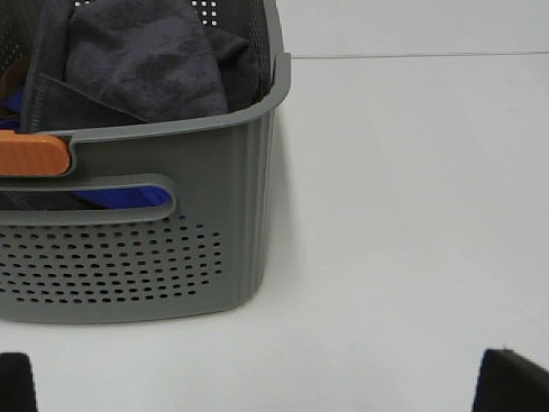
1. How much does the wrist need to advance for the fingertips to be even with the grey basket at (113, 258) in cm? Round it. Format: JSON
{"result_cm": 24}
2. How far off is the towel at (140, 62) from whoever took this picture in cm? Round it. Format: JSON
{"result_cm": 49}
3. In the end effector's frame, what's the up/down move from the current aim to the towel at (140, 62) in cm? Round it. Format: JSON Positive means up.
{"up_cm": 5}
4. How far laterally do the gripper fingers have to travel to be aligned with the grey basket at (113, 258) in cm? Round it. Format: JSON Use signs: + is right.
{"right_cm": -9}
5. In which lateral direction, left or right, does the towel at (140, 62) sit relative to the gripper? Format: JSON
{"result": "left"}
